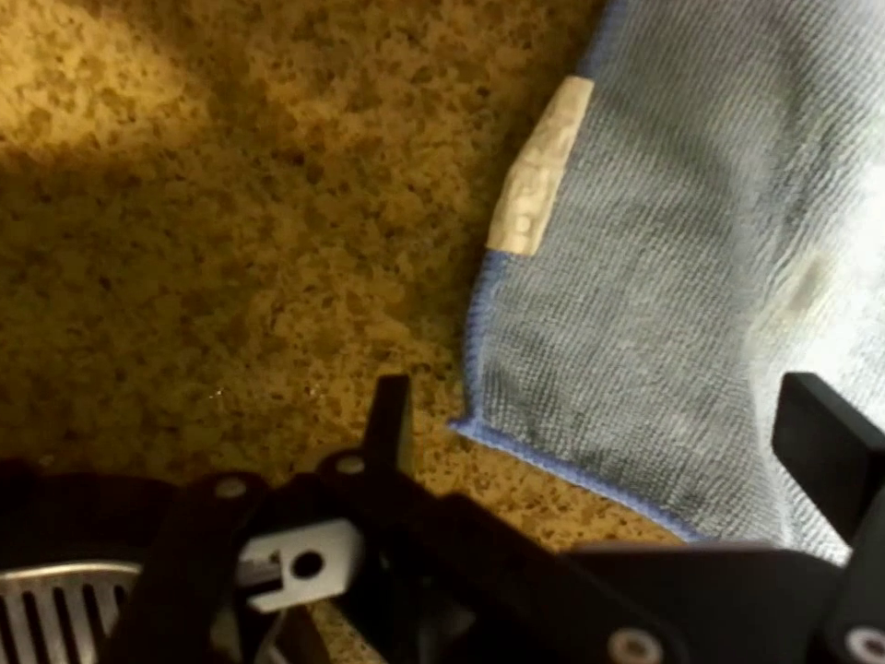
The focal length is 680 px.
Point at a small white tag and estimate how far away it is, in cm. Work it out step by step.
Position in the image: (538, 167)
Edges: (509, 251), (568, 76)
Span in pixels = sqrt((568 - 509)^2 + (251 - 76)^2) = 185 px
True span ≈ 4.6 cm
Distance = focal length * true span / span in pixels = 680 * 4.6 / 185 = 16.9 cm
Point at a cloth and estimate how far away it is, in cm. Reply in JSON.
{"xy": [805, 215], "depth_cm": 18.1}
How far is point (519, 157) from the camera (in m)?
0.171
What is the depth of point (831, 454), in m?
0.138
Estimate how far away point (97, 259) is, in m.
0.186
